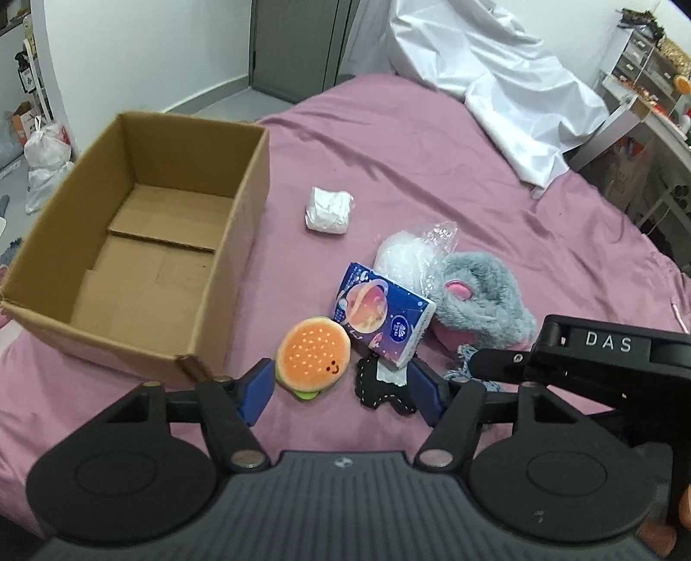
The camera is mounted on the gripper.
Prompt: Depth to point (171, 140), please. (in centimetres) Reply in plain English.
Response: Point (171, 140) is at a depth of 23.5 cm.

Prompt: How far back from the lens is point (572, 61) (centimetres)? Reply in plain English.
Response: The distance between the lens and point (572, 61) is 56.5 cm.

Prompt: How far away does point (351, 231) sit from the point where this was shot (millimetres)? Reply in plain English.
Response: Point (351, 231) is at a depth of 305 mm.

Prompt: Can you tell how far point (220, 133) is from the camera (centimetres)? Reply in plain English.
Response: Looking through the camera, point (220, 133) is about 23.3 cm away.

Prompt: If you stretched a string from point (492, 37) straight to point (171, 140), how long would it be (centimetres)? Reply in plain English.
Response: The direct distance between point (492, 37) and point (171, 140) works out to 77.6 cm.

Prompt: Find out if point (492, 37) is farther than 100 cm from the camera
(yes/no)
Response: No

